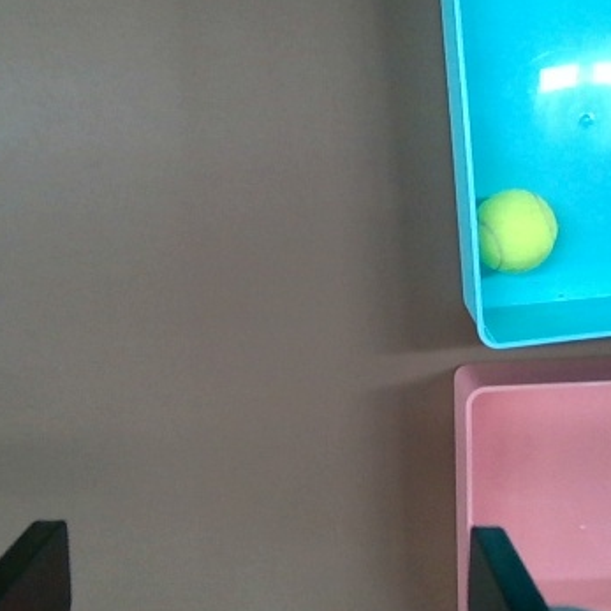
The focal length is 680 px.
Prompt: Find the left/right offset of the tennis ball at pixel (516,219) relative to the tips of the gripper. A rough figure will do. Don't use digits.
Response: Right: seventeen centimetres

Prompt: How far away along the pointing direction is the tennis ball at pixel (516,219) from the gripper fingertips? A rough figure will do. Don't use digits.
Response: Thirty-seven centimetres

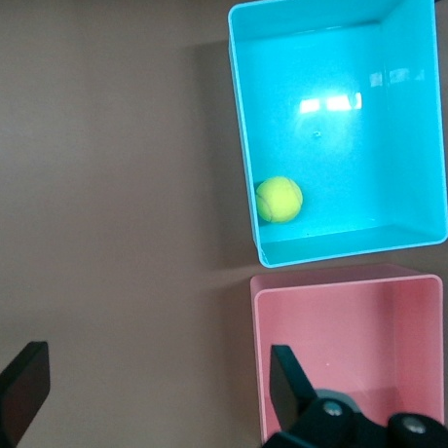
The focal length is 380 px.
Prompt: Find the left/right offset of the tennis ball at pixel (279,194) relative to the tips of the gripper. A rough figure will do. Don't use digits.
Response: Right: fourteen centimetres

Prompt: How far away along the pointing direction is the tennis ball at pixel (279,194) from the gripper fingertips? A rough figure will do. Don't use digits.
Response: Thirty-six centimetres

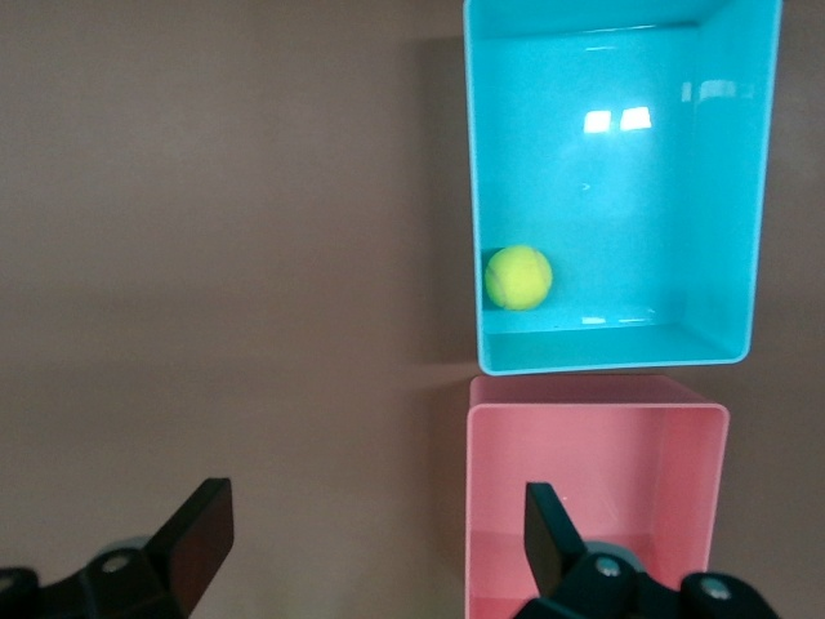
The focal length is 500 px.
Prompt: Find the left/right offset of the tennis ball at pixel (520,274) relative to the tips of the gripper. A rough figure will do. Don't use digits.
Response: Right: eleven centimetres

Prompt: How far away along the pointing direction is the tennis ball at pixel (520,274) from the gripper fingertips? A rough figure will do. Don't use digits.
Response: Thirty-three centimetres

